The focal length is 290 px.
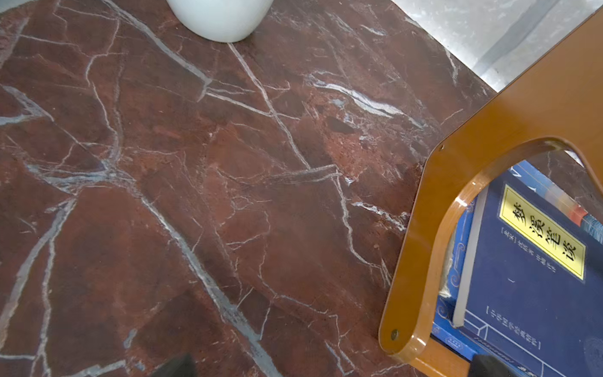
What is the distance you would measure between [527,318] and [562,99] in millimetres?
131

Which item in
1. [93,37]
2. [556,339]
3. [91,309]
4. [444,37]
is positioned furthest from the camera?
[444,37]

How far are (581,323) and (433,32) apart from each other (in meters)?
0.37

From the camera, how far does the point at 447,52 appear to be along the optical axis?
0.39 metres

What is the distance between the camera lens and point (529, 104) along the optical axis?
170 mm

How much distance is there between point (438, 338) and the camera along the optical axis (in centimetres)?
16.7

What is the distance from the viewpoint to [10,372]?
0.430 feet

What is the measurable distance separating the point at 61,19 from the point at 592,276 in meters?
0.43

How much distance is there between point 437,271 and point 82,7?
29.2 cm

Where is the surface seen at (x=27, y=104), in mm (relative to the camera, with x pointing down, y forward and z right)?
(-44, 183, -153)

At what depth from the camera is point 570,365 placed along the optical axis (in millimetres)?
171

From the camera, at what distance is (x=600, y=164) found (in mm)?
106

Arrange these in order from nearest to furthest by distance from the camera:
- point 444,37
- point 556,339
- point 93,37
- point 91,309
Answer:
1. point 91,309
2. point 556,339
3. point 93,37
4. point 444,37

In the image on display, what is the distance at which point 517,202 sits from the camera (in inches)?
8.26

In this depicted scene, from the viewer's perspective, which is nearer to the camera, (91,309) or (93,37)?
(91,309)

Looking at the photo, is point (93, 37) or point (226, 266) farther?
point (93, 37)

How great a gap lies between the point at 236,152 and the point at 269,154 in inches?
0.93

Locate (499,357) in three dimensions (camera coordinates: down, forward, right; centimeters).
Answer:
(10.1, 16.6, 12.7)

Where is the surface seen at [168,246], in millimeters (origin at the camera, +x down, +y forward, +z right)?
(31, 172, -75)

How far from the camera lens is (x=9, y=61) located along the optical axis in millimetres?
190

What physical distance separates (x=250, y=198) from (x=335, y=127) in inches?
4.03

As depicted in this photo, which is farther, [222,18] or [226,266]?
[222,18]

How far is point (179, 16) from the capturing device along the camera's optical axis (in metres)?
0.24
